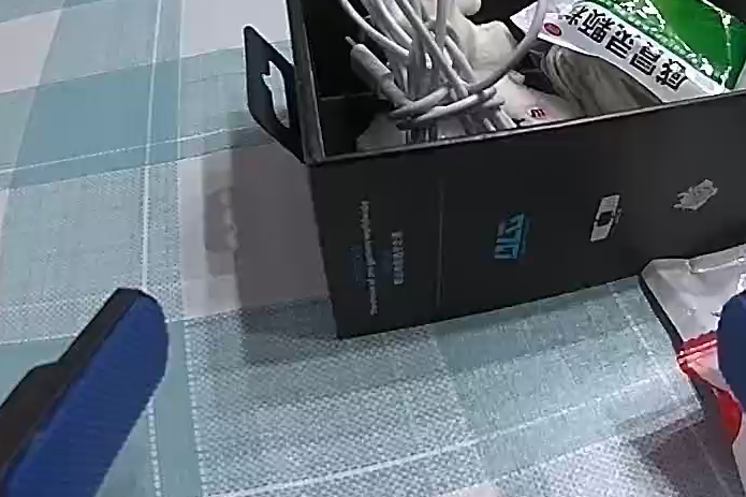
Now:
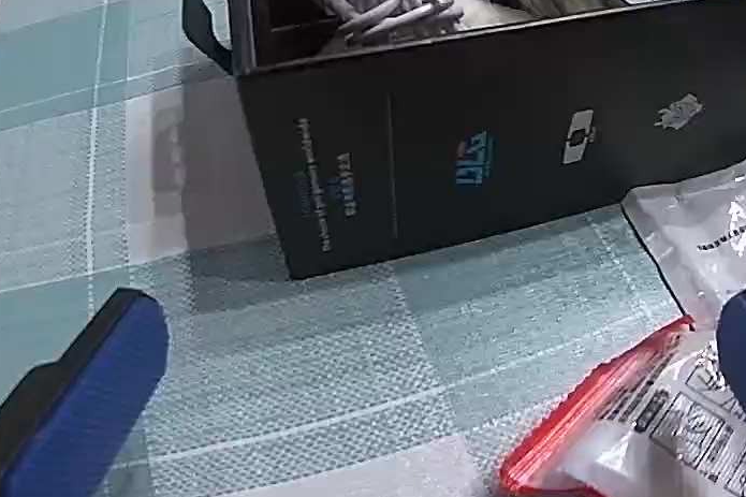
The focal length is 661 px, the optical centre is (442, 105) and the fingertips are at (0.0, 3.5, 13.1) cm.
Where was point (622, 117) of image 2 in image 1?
[644, 199]
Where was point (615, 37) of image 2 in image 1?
[642, 131]
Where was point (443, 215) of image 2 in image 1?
[481, 285]
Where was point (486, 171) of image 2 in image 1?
[522, 247]
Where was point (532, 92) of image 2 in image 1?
[566, 180]
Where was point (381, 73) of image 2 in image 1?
[436, 164]
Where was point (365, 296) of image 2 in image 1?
[407, 356]
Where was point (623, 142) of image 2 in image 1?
[644, 221]
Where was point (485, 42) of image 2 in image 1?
[529, 139]
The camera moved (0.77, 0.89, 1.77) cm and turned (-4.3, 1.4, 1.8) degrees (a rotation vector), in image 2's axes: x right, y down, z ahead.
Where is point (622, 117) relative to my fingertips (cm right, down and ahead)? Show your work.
Match in image 1: (644, 199)
Lens distortion: too large to triangulate
Depth ≈ 16.8 cm
Right of the camera = (x − centre x) × depth / focal length = (622 − 442) × 16.8 / 661 = 4.6 cm
Down from the camera = (y − centre y) × depth / focal length = (117 − 105) × 16.8 / 661 = 0.3 cm
Offset = (right, down, depth) − fingertips = (4.6, 0.3, 16.8) − (0.0, 3.5, 13.1) = (4.6, -3.2, 3.7) cm
Between the fingers? no
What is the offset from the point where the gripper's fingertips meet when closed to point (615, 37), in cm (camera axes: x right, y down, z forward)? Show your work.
Match in image 1: (642, 131)
Lens distortion: too large to triangulate
Depth ≈ 14.7 cm
Right of the camera ≈ 4.0 cm
Down from the camera ≈ -1.6 cm
Offset = (right, down, depth) − fingertips = (4.0, -1.6, 14.7) − (0.0, 3.5, 13.1) = (4.0, -5.1, 1.6) cm
Between the fingers? no
